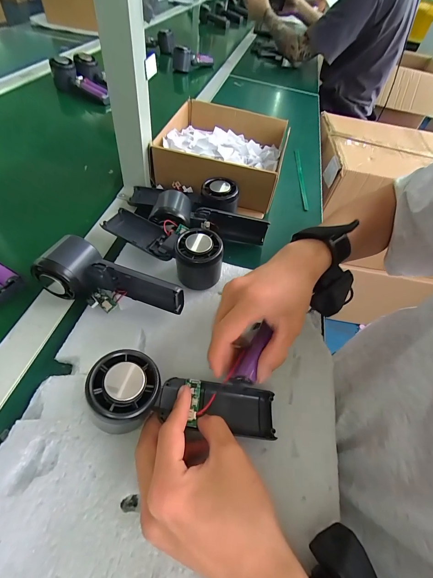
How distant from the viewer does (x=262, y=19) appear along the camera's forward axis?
1.168 metres

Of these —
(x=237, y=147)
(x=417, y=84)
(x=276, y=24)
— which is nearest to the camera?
(x=237, y=147)

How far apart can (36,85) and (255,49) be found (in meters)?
0.874

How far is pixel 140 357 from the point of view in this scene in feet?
0.759

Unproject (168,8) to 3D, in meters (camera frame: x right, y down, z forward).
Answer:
(-0.294, -1.710, 1.674)

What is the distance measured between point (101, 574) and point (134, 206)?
397 millimetres

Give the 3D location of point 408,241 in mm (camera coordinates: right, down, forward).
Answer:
(220, -55, 315)

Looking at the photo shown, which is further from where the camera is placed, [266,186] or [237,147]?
[237,147]

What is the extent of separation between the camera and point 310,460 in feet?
0.802

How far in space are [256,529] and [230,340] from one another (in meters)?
0.117

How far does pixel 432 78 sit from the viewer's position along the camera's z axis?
134.4 cm

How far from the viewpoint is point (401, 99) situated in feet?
4.252

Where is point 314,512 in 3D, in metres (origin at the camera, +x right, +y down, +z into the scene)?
(0.078, 0.178, 0.219)

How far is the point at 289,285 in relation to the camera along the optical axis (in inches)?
9.60

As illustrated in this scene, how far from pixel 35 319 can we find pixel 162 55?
108.9 cm

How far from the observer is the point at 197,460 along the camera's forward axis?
224 millimetres

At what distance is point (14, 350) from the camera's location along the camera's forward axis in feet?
0.915

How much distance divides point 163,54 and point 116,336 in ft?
3.682

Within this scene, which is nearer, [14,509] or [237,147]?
[14,509]

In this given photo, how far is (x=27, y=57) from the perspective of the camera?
1.084 meters

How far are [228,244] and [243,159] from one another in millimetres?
171

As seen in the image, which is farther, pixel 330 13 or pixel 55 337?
pixel 330 13

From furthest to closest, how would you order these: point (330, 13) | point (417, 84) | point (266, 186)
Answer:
point (417, 84) > point (330, 13) > point (266, 186)
